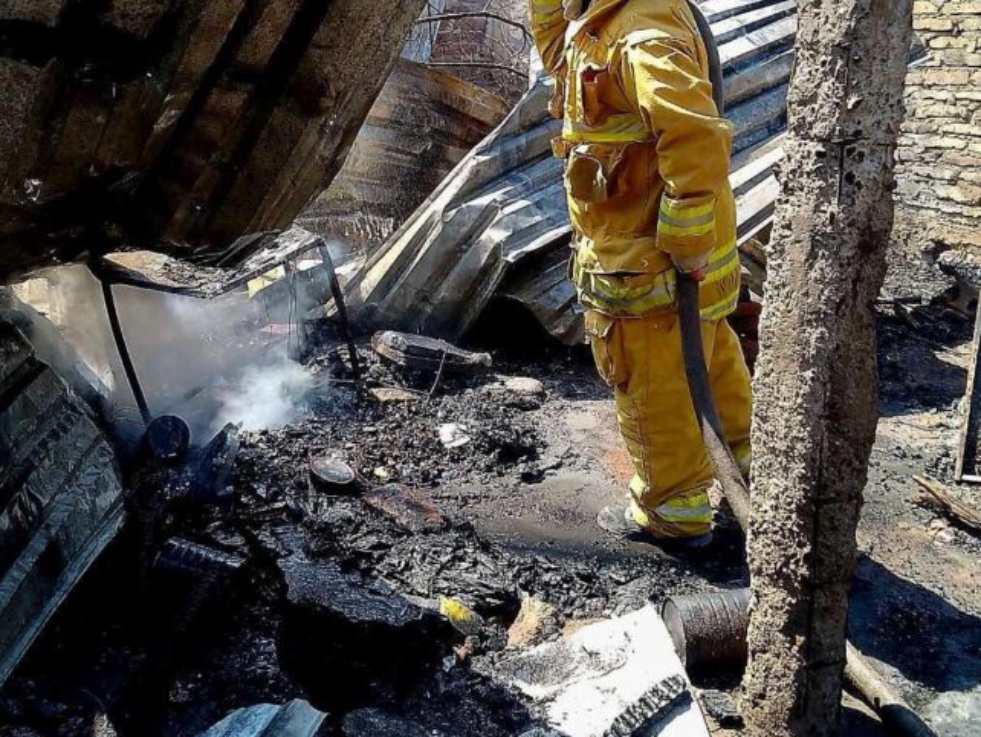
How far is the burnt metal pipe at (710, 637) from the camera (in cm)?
305.7
